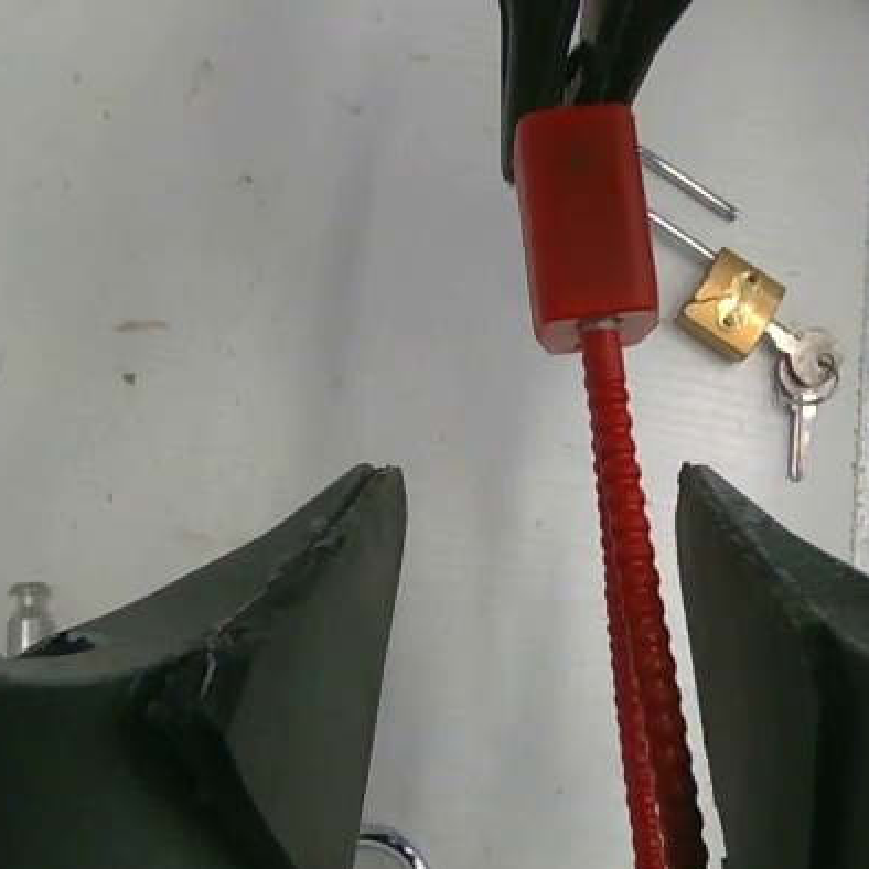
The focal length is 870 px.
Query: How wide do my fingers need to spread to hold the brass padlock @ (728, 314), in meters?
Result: 0.026m
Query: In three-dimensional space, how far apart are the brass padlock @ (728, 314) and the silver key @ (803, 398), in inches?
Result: 1.5in
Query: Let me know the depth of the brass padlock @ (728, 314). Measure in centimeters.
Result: 28.2cm
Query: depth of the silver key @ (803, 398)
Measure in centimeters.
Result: 28.5cm
